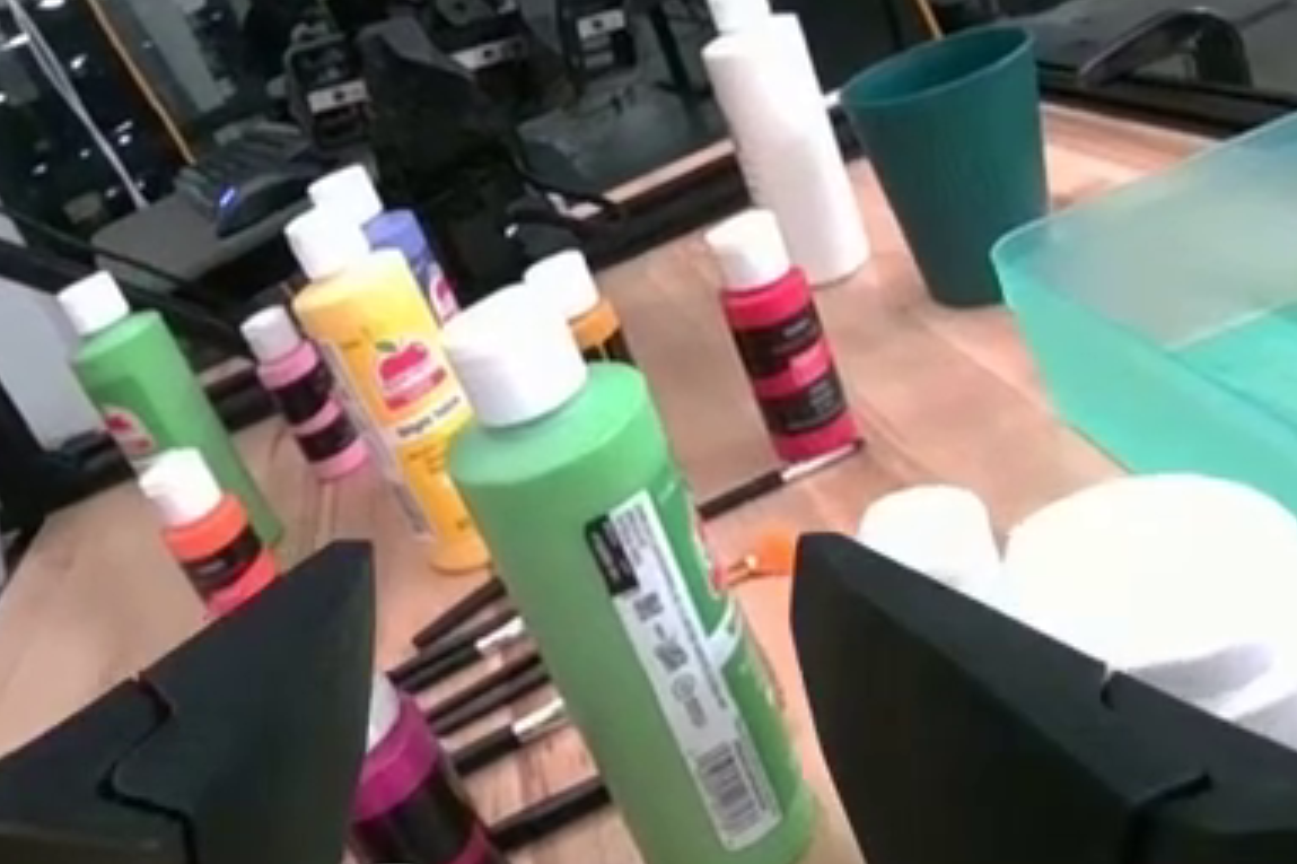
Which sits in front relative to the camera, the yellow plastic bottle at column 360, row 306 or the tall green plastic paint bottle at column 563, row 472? The tall green plastic paint bottle
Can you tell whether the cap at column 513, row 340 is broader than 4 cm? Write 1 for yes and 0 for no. 0
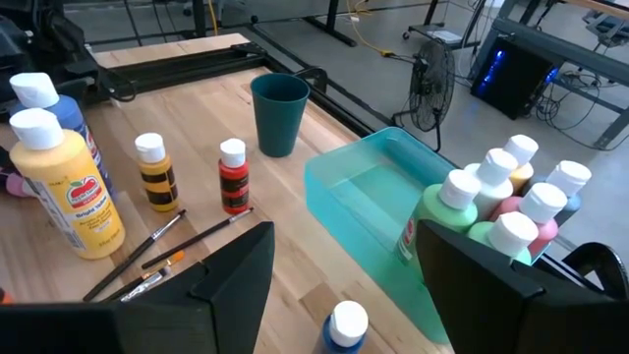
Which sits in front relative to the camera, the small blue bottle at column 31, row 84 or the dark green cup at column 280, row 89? The small blue bottle
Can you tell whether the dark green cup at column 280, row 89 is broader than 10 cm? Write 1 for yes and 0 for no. 0
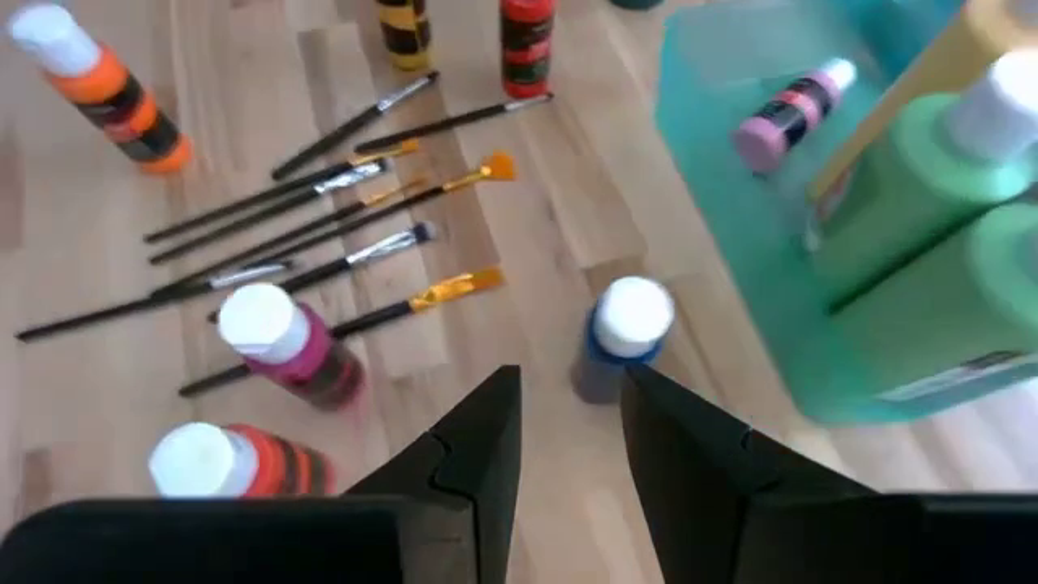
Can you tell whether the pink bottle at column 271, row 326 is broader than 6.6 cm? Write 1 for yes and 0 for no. 0
